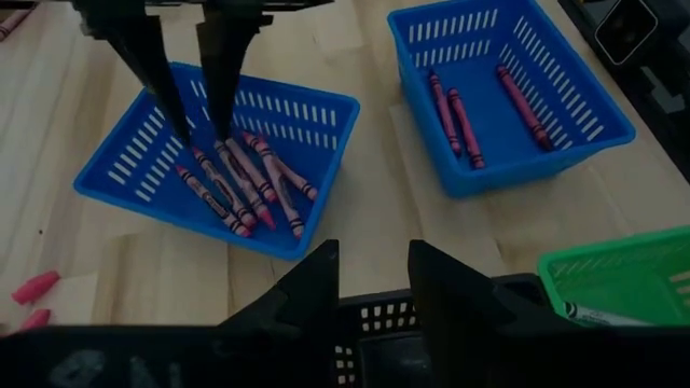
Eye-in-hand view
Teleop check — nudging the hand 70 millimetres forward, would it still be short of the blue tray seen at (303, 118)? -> yes
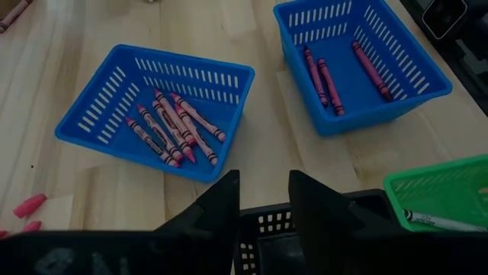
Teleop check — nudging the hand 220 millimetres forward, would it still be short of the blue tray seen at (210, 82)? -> no
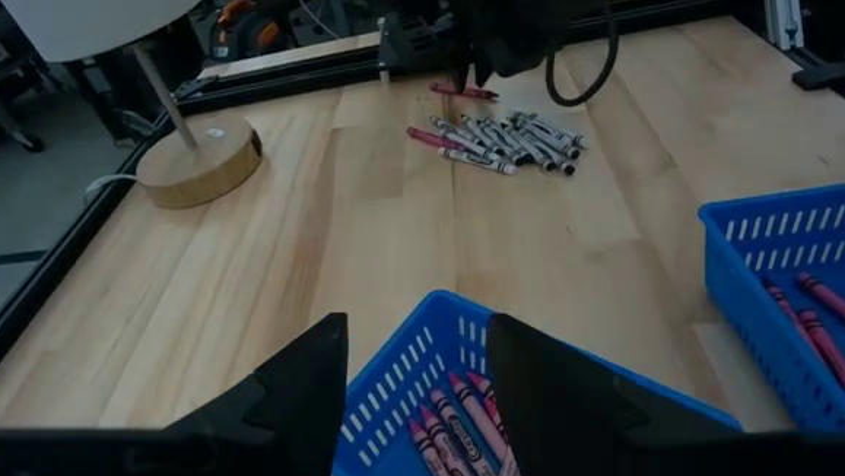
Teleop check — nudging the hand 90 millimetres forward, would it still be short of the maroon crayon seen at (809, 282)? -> yes
